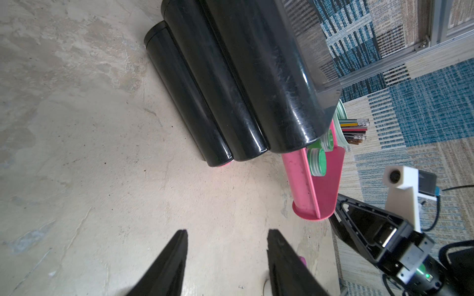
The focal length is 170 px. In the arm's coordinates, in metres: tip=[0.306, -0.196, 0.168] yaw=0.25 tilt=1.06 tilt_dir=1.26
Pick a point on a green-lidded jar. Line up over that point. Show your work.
Green-lidded jar: pixel (316, 154)
Spot straight below the gripper: (142, 223)
Error right in the picture ≈ 0.146 m
Error up in the picture ≈ 0.076 m
Picture right, in the arm's axes = (cos(yaw), sin(yaw)) = (cos(0.25), sin(0.25)) = (0.969, 0.247)
Picture up, in the arm's axes = (-sin(yaw), cos(yaw)) = (-0.247, 0.969)
Move = error right × picture right + error up × picture up = 0.146 × (0.969, 0.247) + 0.076 × (-0.247, 0.969) = (0.123, 0.110) m
New position = tip + move = (0.306, -0.196) + (0.123, 0.110) = (0.429, -0.086) m
Distance to move = √(0.123² + 0.110²) = 0.165 m
Already lined up (within 0.02 m)? 0.165 ≥ 0.02, so no
